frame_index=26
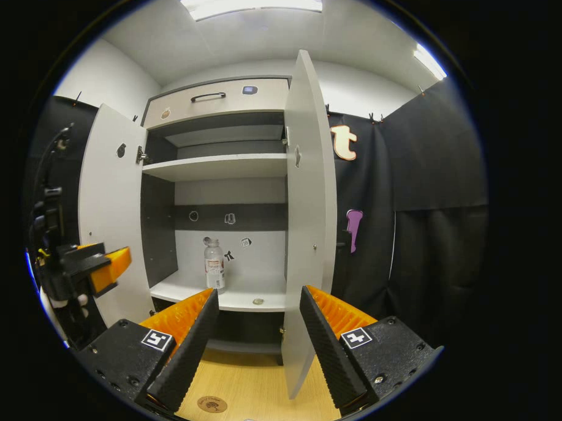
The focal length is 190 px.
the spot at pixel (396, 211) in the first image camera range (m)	0.957
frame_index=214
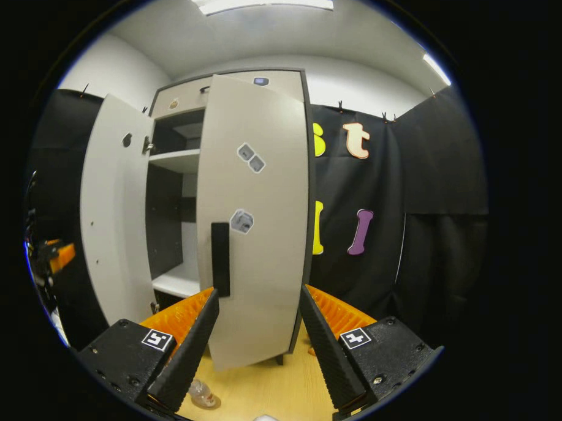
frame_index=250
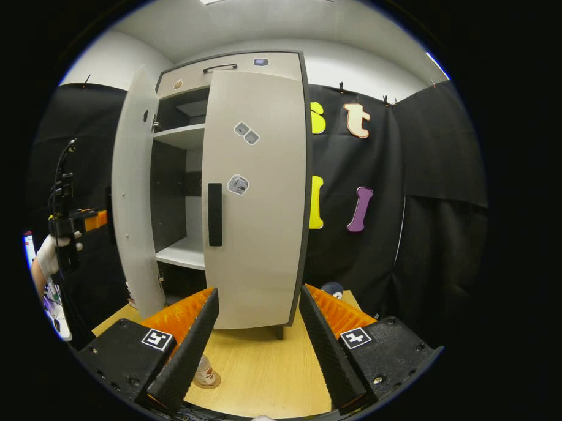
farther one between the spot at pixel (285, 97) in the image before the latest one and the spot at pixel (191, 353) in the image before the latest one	spot at pixel (285, 97) in the image before the latest one
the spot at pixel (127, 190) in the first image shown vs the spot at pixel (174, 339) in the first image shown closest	spot at pixel (174, 339) in the first image shown
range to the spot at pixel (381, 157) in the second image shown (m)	0.914
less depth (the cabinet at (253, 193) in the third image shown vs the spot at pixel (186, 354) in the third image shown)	spot at pixel (186, 354) in the third image shown
